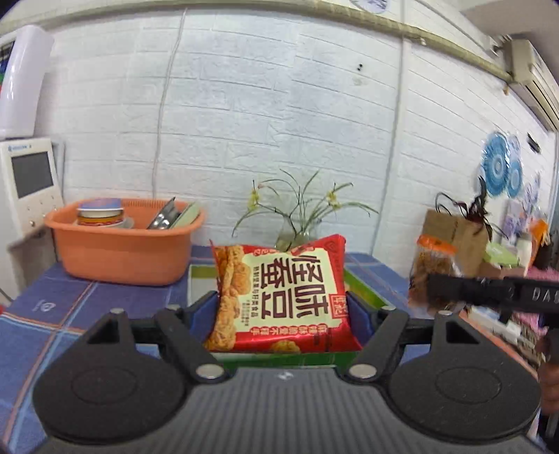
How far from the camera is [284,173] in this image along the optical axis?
0.680 m

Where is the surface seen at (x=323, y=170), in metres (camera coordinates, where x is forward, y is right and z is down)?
(0.706, 0.098, -0.171)

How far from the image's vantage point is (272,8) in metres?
0.518

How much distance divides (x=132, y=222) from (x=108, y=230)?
180mm

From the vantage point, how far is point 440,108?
739 millimetres

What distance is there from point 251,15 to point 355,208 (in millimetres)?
647

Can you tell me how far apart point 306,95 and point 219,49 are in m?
0.267

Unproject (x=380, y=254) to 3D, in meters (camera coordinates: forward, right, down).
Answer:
(0.841, 0.313, 0.073)

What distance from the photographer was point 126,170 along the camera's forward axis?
0.565 meters

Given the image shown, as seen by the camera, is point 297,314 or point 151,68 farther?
point 151,68

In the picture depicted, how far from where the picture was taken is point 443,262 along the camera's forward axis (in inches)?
6.92

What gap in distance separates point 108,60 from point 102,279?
56.3 centimetres

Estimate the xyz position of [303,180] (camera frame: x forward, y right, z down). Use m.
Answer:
(0.700, 0.042, -0.143)

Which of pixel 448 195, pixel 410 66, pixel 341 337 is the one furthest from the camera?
pixel 448 195

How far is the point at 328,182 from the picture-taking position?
72.0cm

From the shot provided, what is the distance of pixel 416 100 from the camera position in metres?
0.707

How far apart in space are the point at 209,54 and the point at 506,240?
62.44 inches

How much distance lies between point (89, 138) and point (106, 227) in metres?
0.369

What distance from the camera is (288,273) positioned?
145 mm

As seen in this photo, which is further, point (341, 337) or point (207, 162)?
point (207, 162)

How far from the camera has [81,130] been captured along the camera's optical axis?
489 millimetres

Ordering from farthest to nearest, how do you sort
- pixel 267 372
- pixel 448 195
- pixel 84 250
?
pixel 448 195, pixel 84 250, pixel 267 372

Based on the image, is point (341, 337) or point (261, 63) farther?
point (261, 63)
